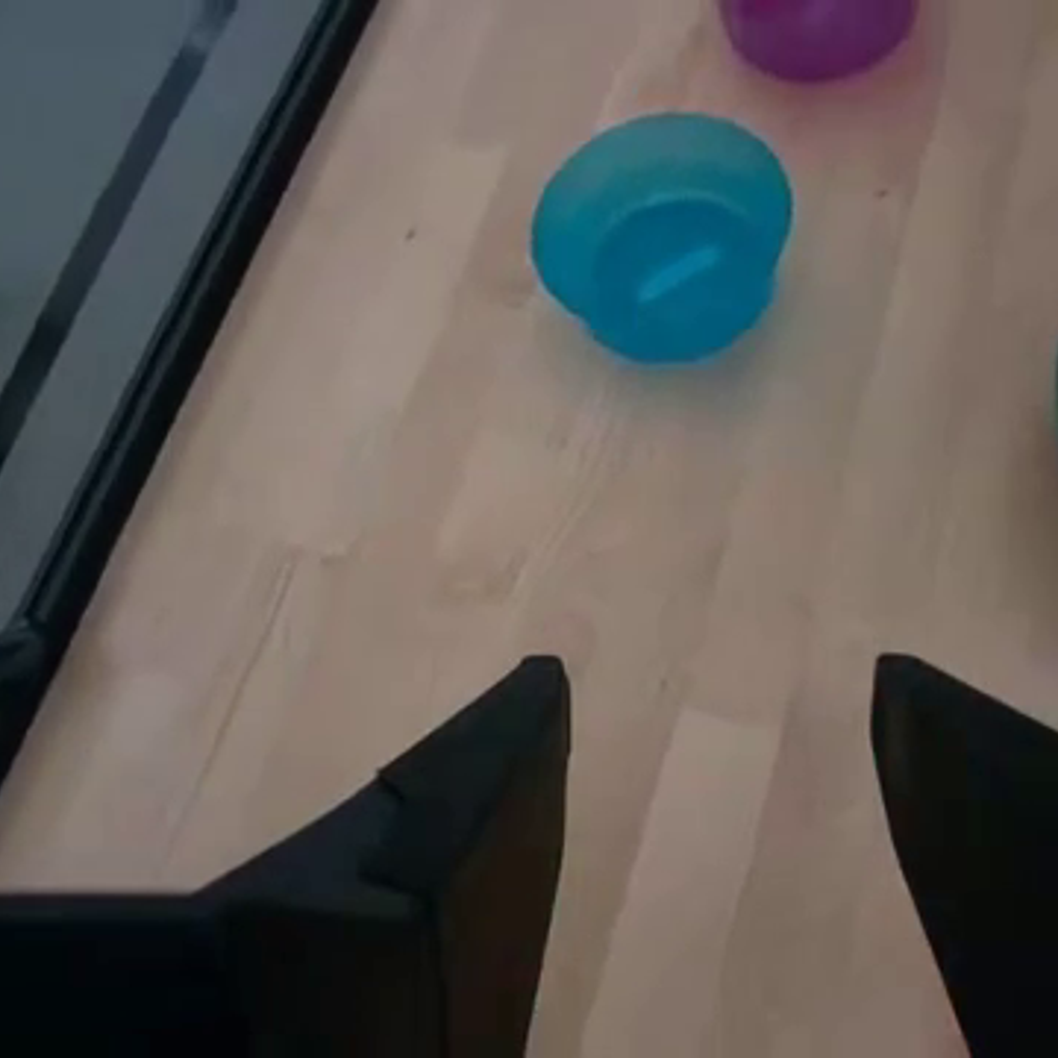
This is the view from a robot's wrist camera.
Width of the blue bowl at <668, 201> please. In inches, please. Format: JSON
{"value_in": 4.6}

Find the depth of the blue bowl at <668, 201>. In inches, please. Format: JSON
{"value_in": 18.8}

